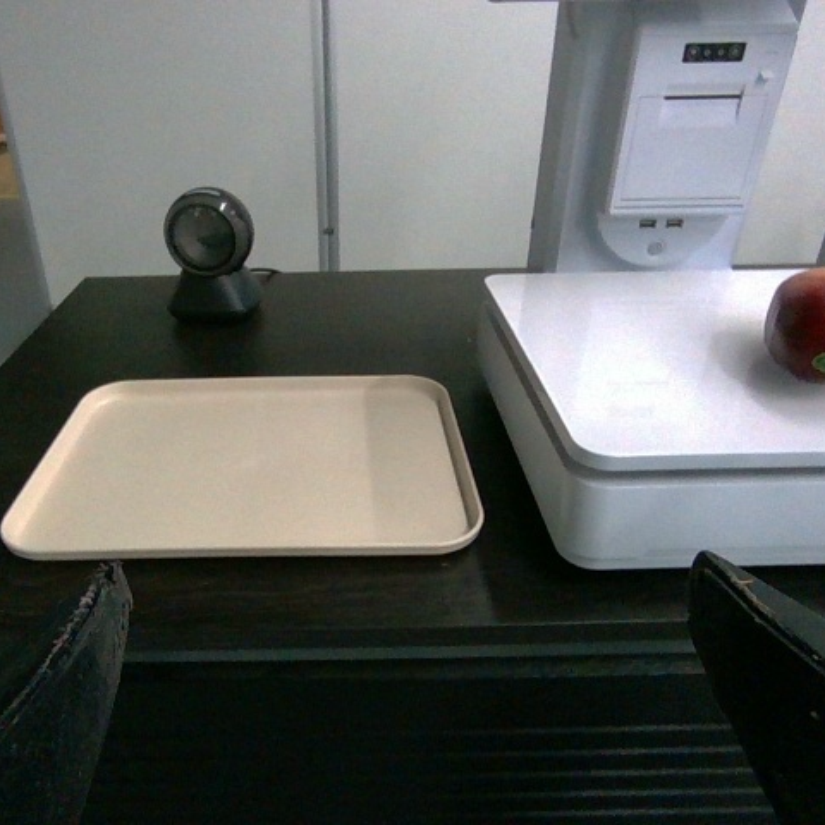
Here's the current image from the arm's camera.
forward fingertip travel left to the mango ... 0.28 m.
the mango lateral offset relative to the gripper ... Right 0.26 m.
